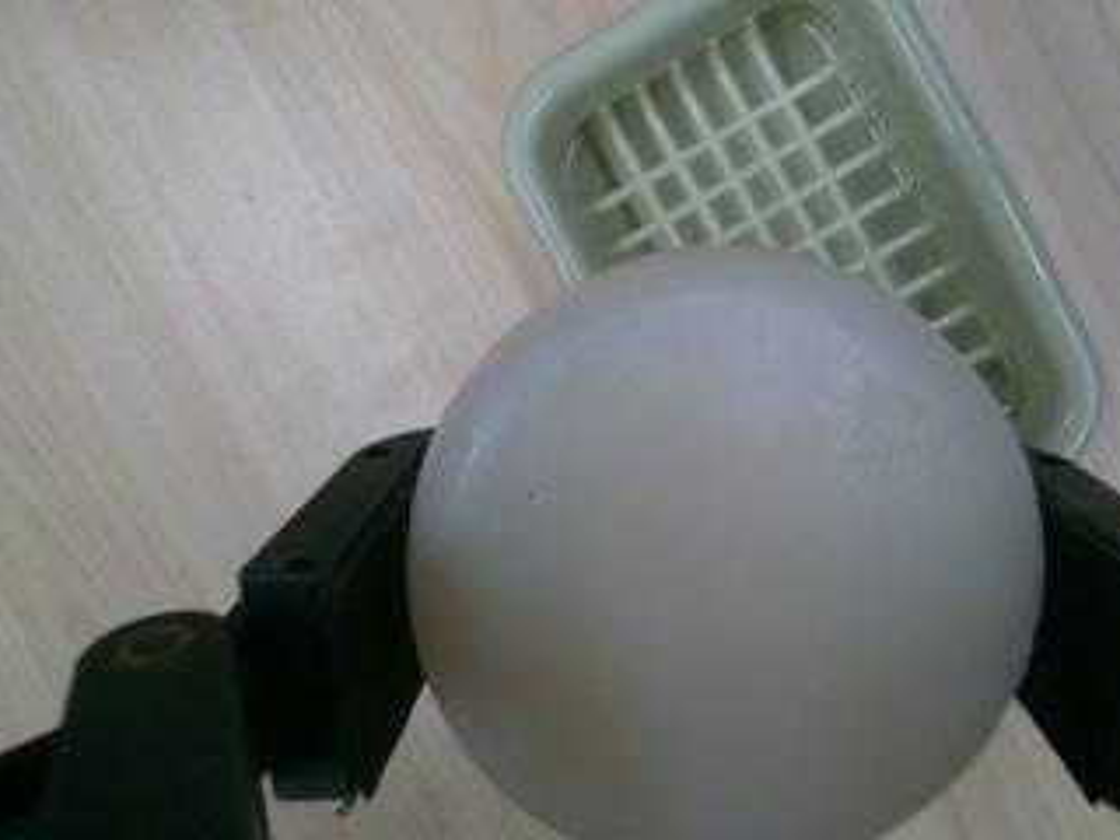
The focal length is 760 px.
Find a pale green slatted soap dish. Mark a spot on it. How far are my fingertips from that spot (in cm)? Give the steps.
Where the fingertips would meet: pixel (685, 463), depth ≈ 11.2 cm
Pale green slatted soap dish: pixel (757, 120), depth ≈ 16.1 cm
Forward = object depth − fingertip depth = 16.1 − 11.2 = 4.9 cm
Right of the fingertips ≈ 1.9 cm
Down from the fingertips ≈ -7.0 cm
Distance = √(forward² + right² + down²) = √(4.9² + 1.9² + (-7.0)²) = 8.8 cm
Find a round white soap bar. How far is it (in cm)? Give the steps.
Location: (726, 551)
Edge pixels: (411, 544), (1037, 544)
Size in pixels = 1037 − 411 = 626 px
Real size ≈ 6.3 cm
Depth = focal length × real size ÷ size in pixels = 760 × 6.3 ÷ 626 = 7.6 cm
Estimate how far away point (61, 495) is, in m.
0.201
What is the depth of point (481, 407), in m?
0.075
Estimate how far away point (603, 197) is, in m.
0.170
